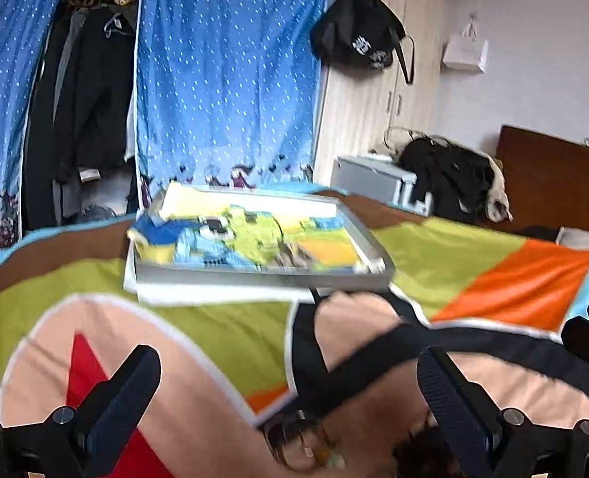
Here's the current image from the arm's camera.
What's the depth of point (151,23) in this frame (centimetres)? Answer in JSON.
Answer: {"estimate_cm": 73}
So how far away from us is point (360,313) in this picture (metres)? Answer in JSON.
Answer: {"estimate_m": 0.41}
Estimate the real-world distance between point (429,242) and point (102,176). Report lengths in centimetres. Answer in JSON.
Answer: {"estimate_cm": 108}
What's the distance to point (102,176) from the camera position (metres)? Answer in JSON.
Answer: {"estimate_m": 0.99}
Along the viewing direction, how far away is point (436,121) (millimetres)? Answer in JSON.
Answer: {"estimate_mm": 1470}
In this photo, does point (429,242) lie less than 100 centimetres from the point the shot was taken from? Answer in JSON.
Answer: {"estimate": true}
